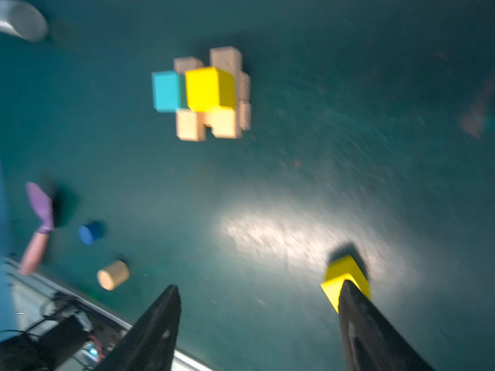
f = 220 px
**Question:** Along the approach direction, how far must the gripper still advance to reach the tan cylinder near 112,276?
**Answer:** Along the tool axis, the tan cylinder near 112,276 sits beyond the tool tip by 176 millimetres.

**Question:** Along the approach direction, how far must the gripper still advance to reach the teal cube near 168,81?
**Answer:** Along the tool axis, the teal cube near 168,81 sits beyond the tool tip by 149 millimetres.

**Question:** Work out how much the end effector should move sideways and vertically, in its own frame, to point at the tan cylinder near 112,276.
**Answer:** In the gripper's frame, pointing the fingers straight at the tan cylinder near 112,276 calls for a shift of 211 millimetres left and 205 millimetres down.

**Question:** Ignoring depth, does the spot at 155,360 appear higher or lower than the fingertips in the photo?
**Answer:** In the photo, the spot at 155,360 appears lower than the fingertips.

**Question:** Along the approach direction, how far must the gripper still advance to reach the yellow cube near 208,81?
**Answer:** Along the tool axis, the yellow cube near 208,81 sits beyond the tool tip by 132 millimetres.

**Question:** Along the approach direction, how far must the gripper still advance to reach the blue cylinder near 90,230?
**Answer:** Along the tool axis, the blue cylinder near 90,230 sits beyond the tool tip by 225 millimetres.

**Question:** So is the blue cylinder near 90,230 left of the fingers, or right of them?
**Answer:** Relative to the gripper, the blue cylinder near 90,230 is on the left.

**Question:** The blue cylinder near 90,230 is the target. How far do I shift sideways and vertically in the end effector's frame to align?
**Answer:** The sideways and vertical offset from the gripper's axis to the blue cylinder near 90,230 is 263 millimetres left and 165 millimetres down.

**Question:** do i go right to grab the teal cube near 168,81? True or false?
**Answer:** False

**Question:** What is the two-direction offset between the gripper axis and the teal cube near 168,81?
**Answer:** The alignment correction needed for the teal cube near 168,81 in the gripper's frame is 73 millimetres left and 61 millimetres up.

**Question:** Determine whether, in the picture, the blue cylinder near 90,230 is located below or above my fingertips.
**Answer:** The blue cylinder near 90,230 appears above the fingertips in the picture.

